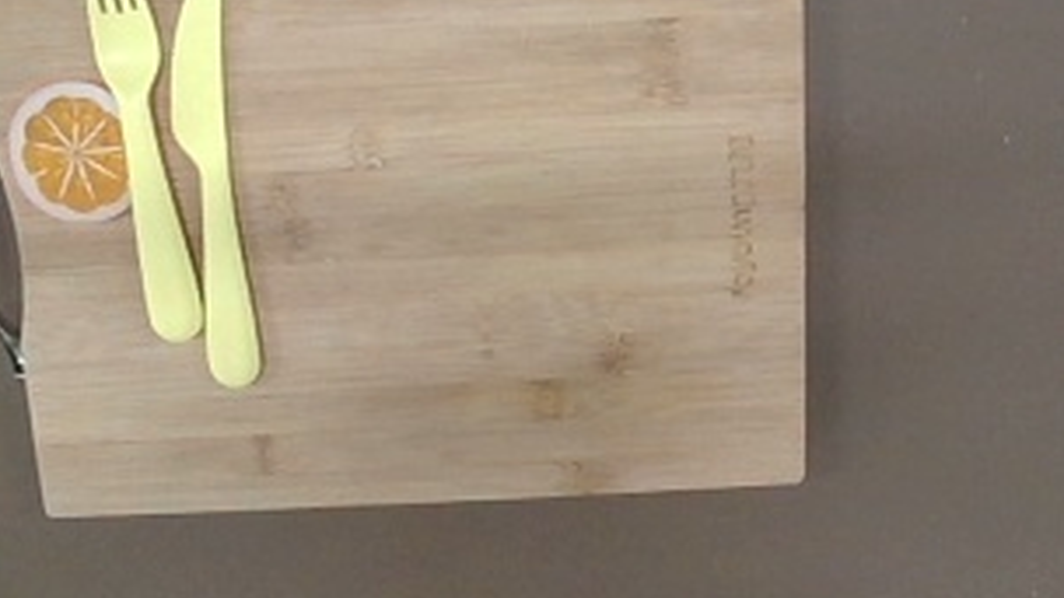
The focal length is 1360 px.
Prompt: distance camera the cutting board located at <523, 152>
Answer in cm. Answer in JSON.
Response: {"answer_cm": 55}

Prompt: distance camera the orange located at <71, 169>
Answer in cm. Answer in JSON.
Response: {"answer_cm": 54}

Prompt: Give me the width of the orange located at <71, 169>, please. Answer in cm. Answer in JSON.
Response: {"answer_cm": 4}

